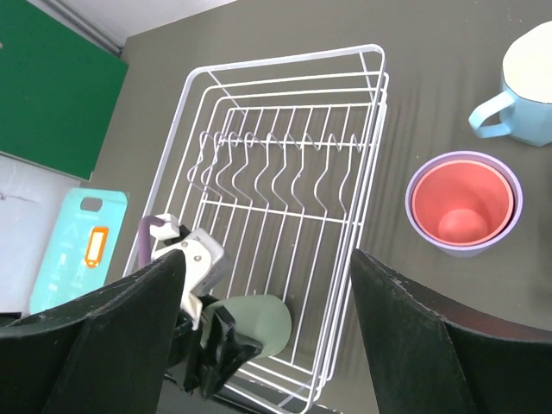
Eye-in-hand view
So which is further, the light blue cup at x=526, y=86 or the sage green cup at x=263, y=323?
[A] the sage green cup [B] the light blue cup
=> A
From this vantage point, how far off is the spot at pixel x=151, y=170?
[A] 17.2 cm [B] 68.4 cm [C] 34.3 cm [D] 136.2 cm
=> B
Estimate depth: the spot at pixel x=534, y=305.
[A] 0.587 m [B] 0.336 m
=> B
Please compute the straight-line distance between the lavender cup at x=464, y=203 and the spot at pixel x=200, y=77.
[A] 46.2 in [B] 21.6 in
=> B
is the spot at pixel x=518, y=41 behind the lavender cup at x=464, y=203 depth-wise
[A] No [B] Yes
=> A
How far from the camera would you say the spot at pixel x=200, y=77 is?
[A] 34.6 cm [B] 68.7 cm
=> B
